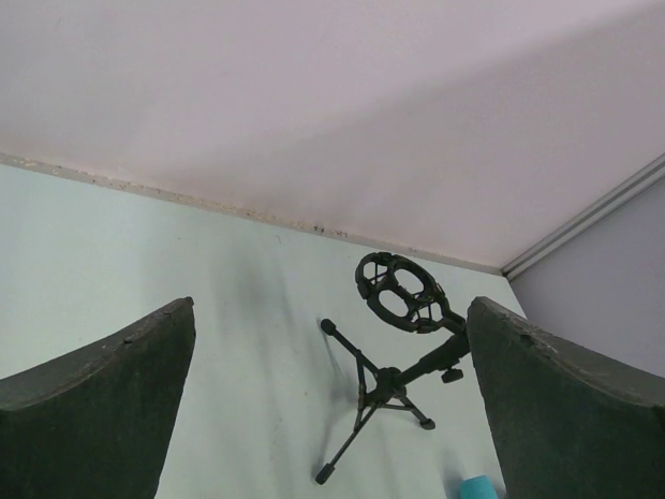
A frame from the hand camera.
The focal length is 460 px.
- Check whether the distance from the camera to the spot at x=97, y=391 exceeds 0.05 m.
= Yes
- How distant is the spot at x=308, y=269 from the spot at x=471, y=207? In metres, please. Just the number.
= 0.334
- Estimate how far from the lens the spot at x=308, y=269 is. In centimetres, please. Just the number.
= 65.2
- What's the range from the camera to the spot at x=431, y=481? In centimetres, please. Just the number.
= 55.5
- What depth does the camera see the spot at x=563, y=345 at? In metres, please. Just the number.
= 0.101
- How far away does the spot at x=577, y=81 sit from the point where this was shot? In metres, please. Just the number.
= 0.616
